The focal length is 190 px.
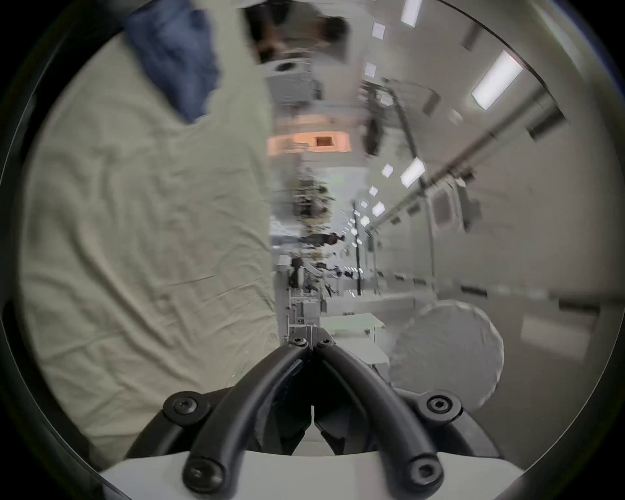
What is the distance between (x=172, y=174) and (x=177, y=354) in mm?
366

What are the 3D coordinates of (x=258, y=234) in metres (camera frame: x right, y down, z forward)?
(-0.240, -0.069, 0.795)

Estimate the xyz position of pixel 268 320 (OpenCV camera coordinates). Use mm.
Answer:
(-253, 404, 991)

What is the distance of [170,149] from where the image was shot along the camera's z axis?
24.8 centimetres

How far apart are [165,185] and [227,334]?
46.1cm

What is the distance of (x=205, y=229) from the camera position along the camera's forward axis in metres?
0.406

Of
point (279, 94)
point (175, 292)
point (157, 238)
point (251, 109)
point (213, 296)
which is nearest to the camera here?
point (157, 238)

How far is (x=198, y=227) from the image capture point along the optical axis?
1.236 feet

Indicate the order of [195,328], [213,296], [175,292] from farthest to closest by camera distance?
[213,296], [195,328], [175,292]

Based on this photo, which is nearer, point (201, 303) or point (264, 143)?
point (201, 303)

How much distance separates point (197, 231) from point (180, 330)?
225mm

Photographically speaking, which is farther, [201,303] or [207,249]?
[207,249]

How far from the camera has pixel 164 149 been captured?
0.233m

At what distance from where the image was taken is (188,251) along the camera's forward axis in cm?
34.4

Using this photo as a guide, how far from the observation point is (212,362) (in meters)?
0.406

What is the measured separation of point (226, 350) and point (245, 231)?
41.9 cm

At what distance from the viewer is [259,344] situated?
81.9 centimetres

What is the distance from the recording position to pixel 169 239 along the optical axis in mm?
286

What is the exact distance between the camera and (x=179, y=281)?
31.5cm

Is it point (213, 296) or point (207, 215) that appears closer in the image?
point (207, 215)

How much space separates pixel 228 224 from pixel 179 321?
31.6 centimetres

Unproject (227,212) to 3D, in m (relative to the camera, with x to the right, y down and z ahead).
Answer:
(-0.255, -0.113, 0.508)
